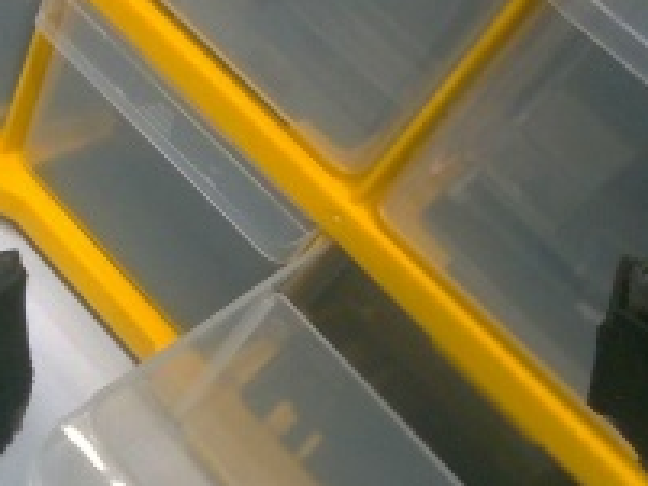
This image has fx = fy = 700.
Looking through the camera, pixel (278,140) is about 19.8 cm away.
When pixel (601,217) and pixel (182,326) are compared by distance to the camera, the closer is pixel (601,217).
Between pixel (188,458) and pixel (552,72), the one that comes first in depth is pixel (552,72).
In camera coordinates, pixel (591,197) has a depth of 16.6 cm.
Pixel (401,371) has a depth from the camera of 20.9 cm.
